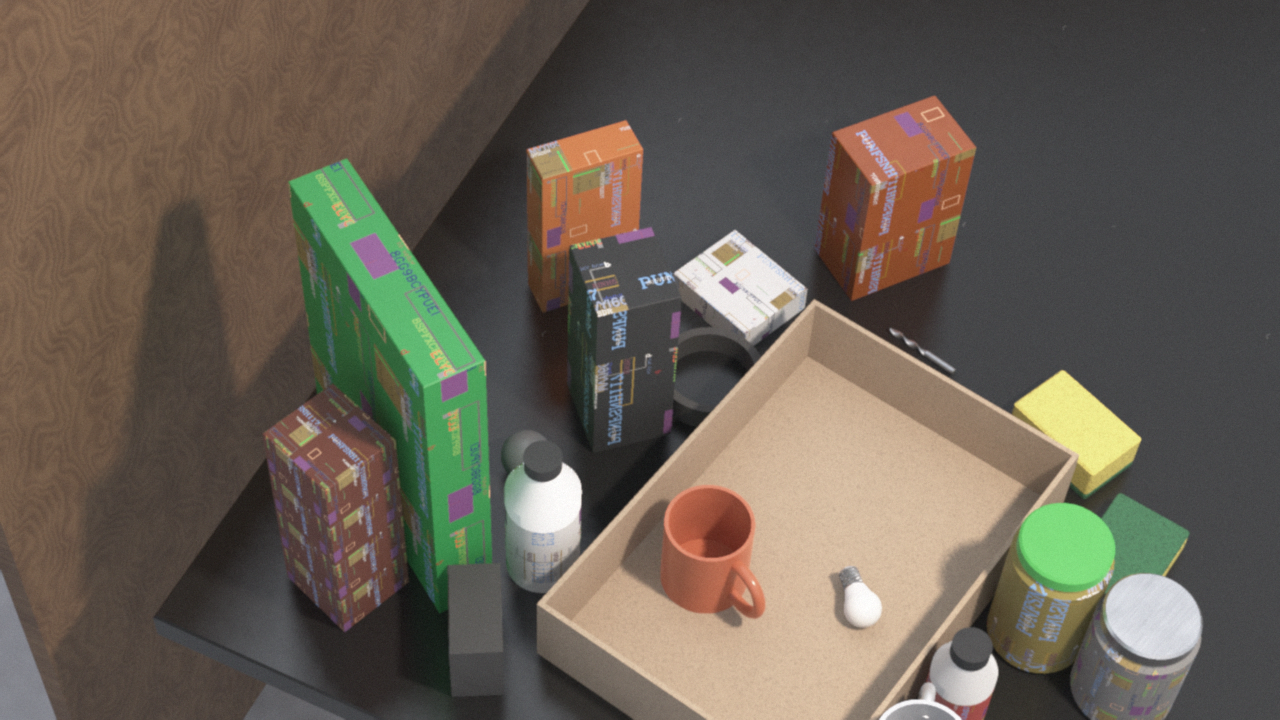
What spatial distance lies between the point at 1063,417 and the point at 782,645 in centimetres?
31.8

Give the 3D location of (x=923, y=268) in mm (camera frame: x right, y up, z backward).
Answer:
(256, 83, -1982)

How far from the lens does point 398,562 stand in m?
1.739

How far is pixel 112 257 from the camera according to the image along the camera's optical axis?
67.94 inches

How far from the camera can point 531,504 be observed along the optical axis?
1684mm

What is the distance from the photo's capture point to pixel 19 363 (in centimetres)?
165.1

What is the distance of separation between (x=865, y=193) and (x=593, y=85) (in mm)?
370

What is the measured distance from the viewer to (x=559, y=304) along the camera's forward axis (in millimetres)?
1946

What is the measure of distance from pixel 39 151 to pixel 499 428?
47.9 cm

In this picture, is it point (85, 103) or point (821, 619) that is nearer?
point (85, 103)

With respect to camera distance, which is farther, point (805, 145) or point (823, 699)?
point (805, 145)

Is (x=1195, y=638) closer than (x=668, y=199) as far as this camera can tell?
Yes

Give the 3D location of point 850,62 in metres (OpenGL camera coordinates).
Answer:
(0.206, 0.291, -2.147)

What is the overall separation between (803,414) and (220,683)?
0.760 m

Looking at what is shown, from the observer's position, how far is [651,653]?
1.739 metres

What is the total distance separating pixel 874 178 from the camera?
72.69 inches

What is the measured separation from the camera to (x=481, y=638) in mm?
1667
